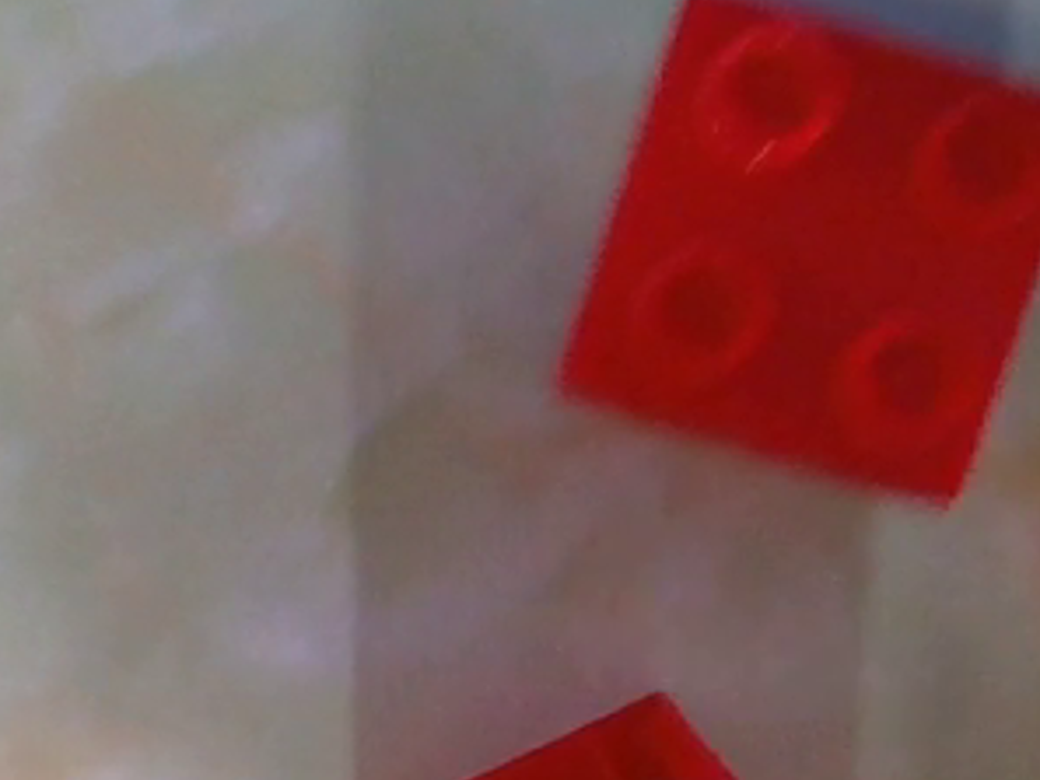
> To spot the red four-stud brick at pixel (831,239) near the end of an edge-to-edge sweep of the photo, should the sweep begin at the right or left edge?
left
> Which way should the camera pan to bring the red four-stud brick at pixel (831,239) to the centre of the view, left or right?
right
